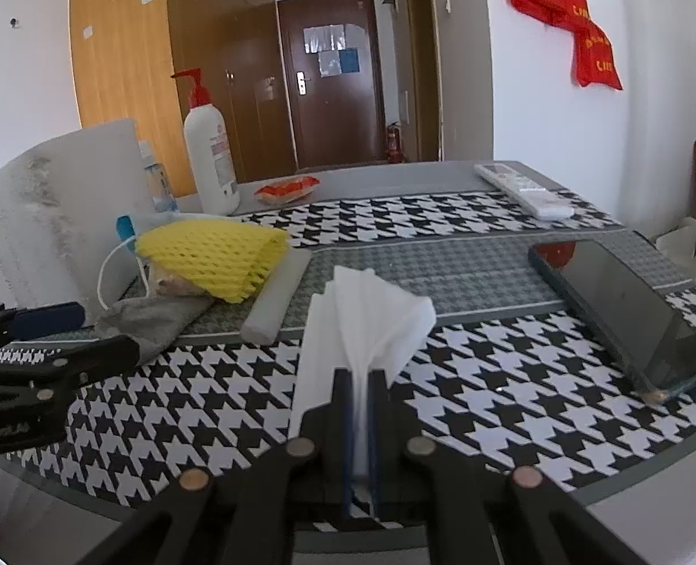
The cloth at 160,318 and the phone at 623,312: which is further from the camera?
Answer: My answer is the cloth.
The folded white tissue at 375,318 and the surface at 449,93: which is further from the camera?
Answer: My answer is the surface at 449,93.
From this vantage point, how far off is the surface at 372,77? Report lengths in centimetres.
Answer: 327 centimetres.
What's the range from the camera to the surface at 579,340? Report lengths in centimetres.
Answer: 17 centimetres.
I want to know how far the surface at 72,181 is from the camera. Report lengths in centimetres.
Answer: It's 21 centimetres away.
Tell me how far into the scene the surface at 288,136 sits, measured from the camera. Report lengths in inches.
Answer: 136 inches.
